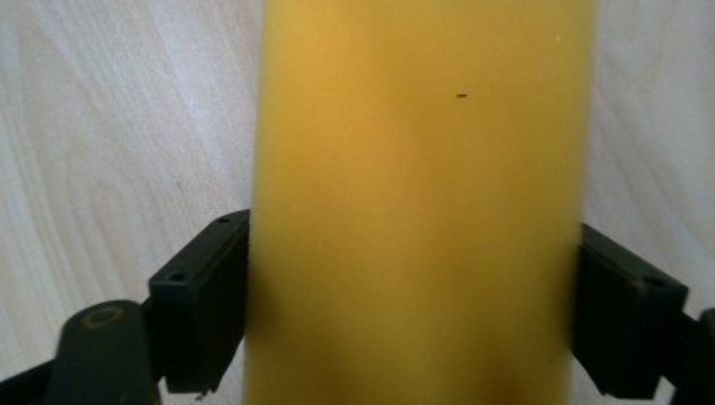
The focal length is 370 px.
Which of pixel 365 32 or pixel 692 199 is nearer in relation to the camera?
pixel 365 32

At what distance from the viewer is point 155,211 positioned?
112 millimetres

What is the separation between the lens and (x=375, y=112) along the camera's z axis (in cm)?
6.4

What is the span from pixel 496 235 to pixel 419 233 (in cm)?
1.4

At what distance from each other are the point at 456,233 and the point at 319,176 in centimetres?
2.6

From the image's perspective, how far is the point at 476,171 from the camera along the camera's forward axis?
65mm

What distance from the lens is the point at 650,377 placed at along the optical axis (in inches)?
2.44

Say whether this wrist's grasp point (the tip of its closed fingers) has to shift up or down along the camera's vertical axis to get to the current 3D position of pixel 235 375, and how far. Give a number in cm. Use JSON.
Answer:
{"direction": "down", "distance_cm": 4.0}

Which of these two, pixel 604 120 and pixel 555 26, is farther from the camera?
pixel 604 120

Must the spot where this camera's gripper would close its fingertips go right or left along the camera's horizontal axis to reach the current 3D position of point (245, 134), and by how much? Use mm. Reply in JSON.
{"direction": "left", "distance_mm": 43}

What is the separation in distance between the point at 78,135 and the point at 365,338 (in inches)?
4.25

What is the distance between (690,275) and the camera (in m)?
0.109

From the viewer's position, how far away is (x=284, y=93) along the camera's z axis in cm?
6.8

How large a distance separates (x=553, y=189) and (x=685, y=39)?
3.39 inches

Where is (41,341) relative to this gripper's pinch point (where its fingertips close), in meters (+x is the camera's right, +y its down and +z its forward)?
(-0.107, 0.037, 0.001)

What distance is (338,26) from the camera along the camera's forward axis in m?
0.064

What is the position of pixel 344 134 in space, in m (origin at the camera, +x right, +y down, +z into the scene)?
(-0.002, -0.012, 0.065)

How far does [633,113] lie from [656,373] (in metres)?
0.079

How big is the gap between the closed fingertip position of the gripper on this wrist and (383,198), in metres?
0.048

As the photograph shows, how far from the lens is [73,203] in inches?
4.41

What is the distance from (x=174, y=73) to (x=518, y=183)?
0.103 metres

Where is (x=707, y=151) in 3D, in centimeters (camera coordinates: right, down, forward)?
(10.4, -1.5, 10.8)

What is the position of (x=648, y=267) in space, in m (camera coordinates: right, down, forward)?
(0.052, 0.012, 0.065)

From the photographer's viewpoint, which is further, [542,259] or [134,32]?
[134,32]

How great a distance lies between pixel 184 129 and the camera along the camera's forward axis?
11.1 centimetres
